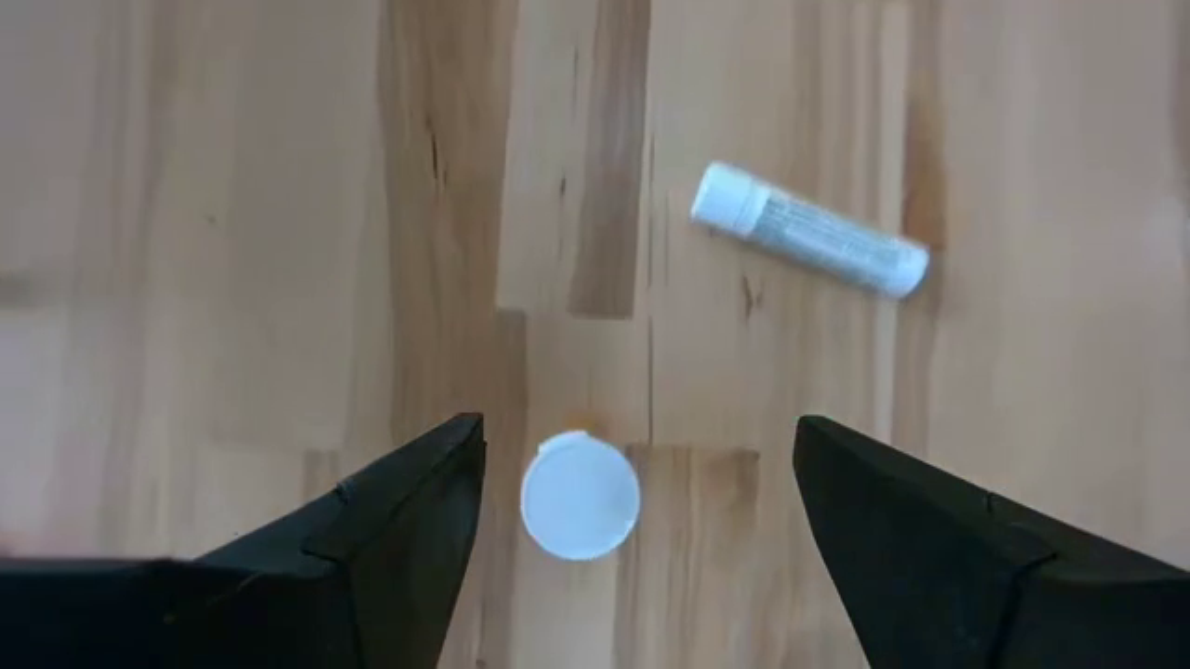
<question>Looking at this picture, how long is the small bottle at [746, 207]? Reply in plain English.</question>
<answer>I make the small bottle at [746, 207] about 2.9 in.</answer>
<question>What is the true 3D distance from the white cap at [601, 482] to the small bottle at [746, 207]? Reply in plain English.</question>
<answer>Close to 3.8 in.</answer>
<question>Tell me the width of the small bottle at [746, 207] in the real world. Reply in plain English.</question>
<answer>roughly 0.6 in</answer>
